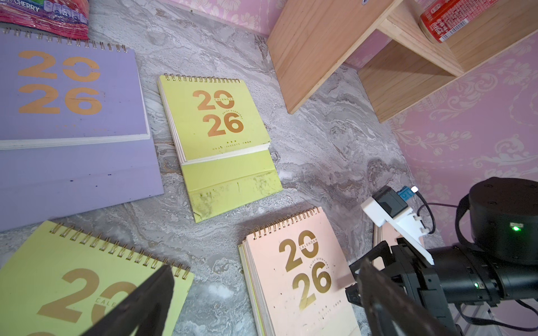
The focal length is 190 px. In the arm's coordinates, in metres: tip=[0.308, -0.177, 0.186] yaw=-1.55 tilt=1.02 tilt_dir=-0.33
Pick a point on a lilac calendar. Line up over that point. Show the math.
Lilac calendar: at (71, 99)
Spot straight below the gripper: (197, 267)
Error right in the picture ≈ -0.171 m
Error up in the picture ≈ 0.165 m
Picture right, in the arm's axes = (cos(yaw), sin(yaw)) = (cos(-1.55), sin(-1.55)) = (0.021, -1.000)
Picture up, in the arm's axes = (-sin(yaw), cos(yaw)) = (1.000, 0.021)
Move = error right × picture right + error up × picture up = -0.171 × (0.021, -1.000) + 0.165 × (1.000, 0.021) = (0.161, 0.174) m
Goal = tip + move = (0.308, -0.177) + (0.161, 0.174) = (0.469, -0.003) m
Length of the move = √(0.161² + 0.174²) = 0.237 m
Already lined up (within 0.02 m)? 0.237 ≥ 0.02, so no
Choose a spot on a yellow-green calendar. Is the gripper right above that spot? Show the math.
Yellow-green calendar: at (70, 274)
Spot straight below the gripper: (197, 267)
Error right in the picture ≈ -0.113 m
Error up in the picture ≈ -0.005 m
Picture right, in the arm's axes = (cos(yaw), sin(yaw)) = (cos(-1.55), sin(-1.55)) = (0.021, -1.000)
Picture up, in the arm's axes = (-sin(yaw), cos(yaw)) = (1.000, 0.021)
Move = error right × picture right + error up × picture up = -0.113 × (0.021, -1.000) + (-0.005) × (1.000, 0.021) = (-0.007, 0.113) m
Goal = tip + move = (0.308, -0.177) + (-0.007, 0.113) = (0.301, -0.064) m
Length of the move = √((-0.007)² + 0.113²) = 0.113 m
Lined up (within 0.02 m)? 0.113 ≥ 0.02, so no
